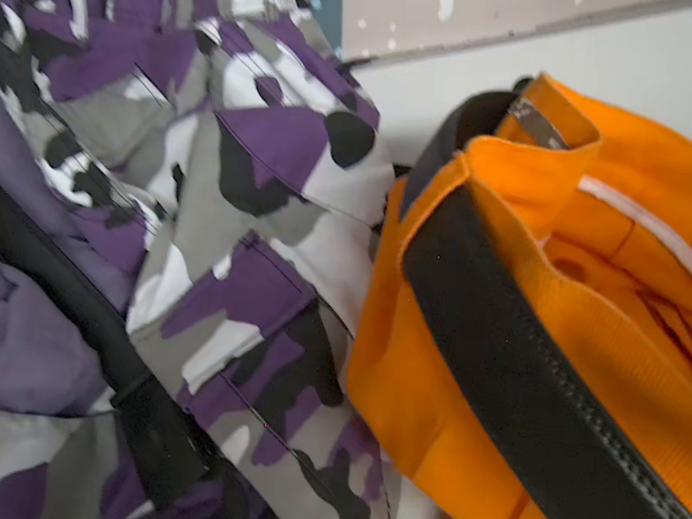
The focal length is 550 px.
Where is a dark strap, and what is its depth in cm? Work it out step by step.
Pixel: (589, 479)
Opposite edges: (512, 469), (600, 405)
Size in the image = √((600 - 512)² + (469 - 405)²) = 109 px
Real size ≈ 3.2 cm
Depth = focal length · real size / size in the image = 550 · 3.2 / 109 = 16.1 cm
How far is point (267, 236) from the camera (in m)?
0.351
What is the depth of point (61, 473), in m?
0.303
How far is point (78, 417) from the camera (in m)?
0.348
